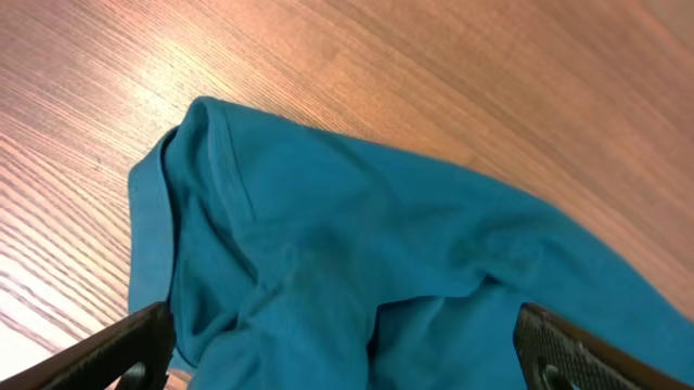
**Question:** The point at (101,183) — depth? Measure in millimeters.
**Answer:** 274 millimeters

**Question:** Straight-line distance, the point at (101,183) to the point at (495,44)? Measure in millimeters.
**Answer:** 387 millimeters

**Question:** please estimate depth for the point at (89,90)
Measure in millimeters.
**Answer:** 277 millimeters

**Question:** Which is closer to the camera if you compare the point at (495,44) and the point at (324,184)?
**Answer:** The point at (324,184)

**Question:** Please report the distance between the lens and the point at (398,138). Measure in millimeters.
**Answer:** 332 millimeters

